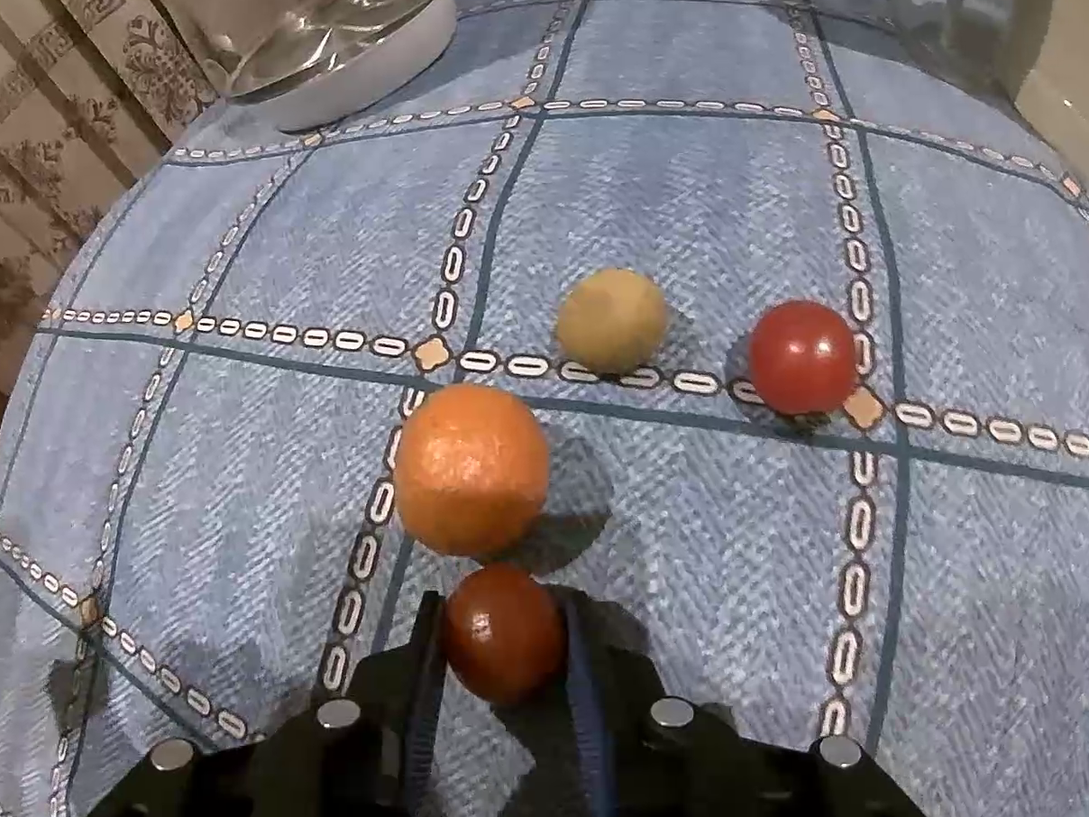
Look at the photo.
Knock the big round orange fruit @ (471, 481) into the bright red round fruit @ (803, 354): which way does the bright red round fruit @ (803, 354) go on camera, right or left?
right
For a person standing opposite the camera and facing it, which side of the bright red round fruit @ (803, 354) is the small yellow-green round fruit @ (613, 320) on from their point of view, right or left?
right
